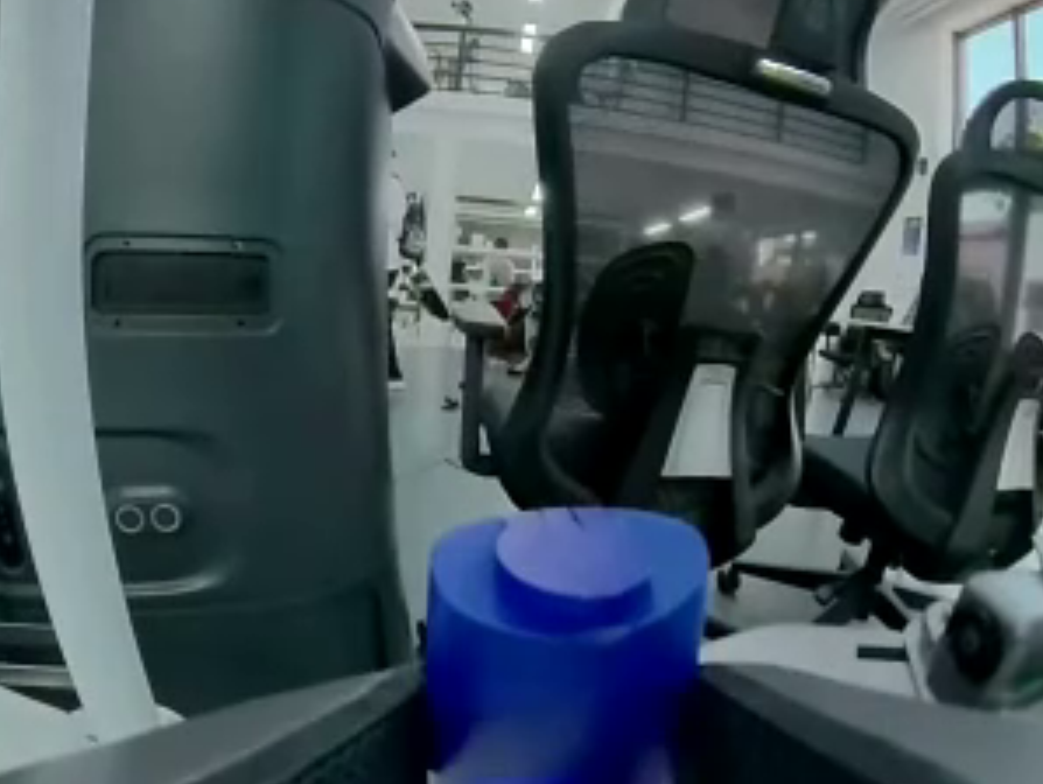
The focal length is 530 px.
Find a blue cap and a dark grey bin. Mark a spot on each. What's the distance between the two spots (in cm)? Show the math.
Blue cap: at (579, 558), depth: about 7.8 cm
Dark grey bin: at (243, 96), depth: about 29.0 cm
Difference across the image: about 30.9 cm
Depth difference = 29.0 - 7.8 = 21.2 cm
Total distance = sqrt(difference across the image^2 + depth difference^2) = sqrt(30.9^2 + 21.2^2) = 37.5 cm
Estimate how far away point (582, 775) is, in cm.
7.6
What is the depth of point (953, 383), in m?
0.743
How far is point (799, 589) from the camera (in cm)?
114.1
